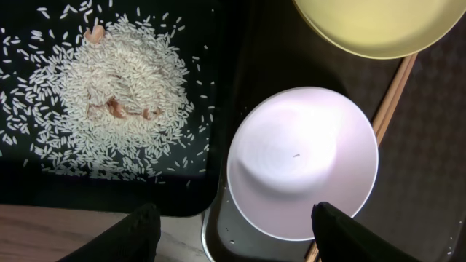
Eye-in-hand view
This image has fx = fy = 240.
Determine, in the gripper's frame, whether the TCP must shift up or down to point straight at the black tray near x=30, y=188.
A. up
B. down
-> B
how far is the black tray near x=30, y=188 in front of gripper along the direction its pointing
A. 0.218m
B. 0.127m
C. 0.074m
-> C
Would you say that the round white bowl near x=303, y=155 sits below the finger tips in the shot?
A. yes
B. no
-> B
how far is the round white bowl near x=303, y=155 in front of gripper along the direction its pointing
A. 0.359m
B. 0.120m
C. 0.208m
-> B
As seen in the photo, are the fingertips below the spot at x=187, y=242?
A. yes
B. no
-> B
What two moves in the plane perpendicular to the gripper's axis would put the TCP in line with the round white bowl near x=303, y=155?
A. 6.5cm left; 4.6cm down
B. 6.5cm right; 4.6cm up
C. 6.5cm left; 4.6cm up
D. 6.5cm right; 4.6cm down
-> D
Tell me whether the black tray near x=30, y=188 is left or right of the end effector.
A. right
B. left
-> B
